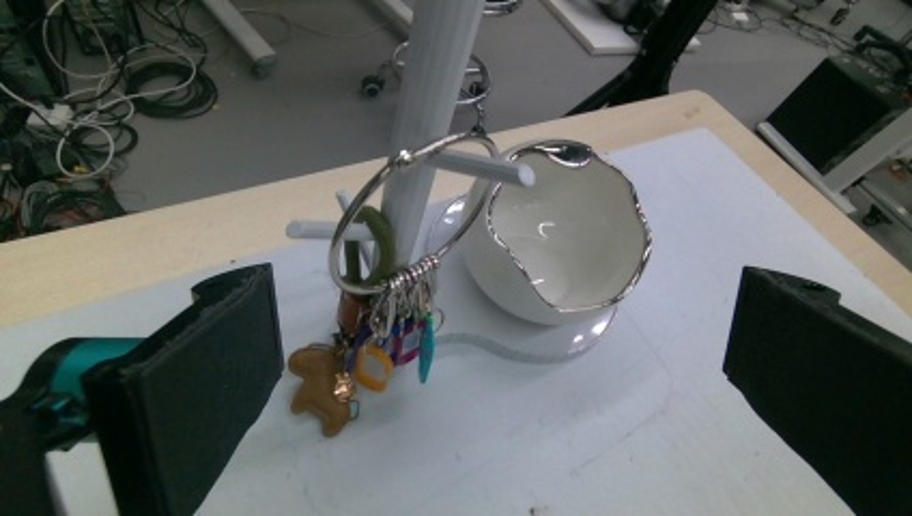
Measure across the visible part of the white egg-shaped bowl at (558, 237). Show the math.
Physical size ≈ 13.5 cm
Edge pixels: (491, 297), (619, 170)
Apparent size = √((619 − 491)² + (297 − 170)²) = 180 px
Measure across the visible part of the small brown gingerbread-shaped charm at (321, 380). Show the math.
Physical size ≈ 5.4 cm
Edge pixels: (319, 344), (324, 432)
Apparent size = √((324 − 319)² + (432 − 344)²) = 88 px
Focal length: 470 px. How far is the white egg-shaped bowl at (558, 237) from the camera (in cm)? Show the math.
Distance from the camera = focal length × physical size ÷ apparent size = 470 × 13.5 ÷ 180 = 35.2 cm
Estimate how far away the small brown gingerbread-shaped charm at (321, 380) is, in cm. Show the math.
Distance from the camera = focal length × physical size ÷ apparent size = 470 × 5.4 ÷ 88 = 28.8 cm
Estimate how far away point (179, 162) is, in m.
1.15
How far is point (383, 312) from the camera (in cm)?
24.4
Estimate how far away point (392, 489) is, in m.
0.28
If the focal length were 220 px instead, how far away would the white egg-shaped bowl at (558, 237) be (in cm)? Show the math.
Distance from the camera = focal length × physical size ÷ apparent size = 220 × 13.5 ÷ 180 = 16.5 cm
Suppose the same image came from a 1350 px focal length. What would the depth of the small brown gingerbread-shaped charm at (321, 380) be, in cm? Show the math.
Distance from the camera = focal length × physical size ÷ apparent size = 1350 × 5.4 ÷ 88 = 82.8 cm
